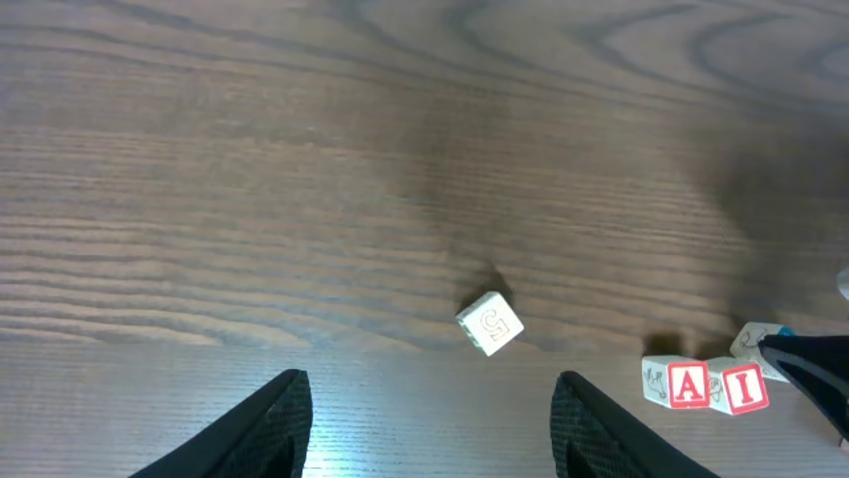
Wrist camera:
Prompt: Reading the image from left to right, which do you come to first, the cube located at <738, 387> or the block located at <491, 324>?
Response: the block

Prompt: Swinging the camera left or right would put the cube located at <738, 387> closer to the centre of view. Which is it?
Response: right

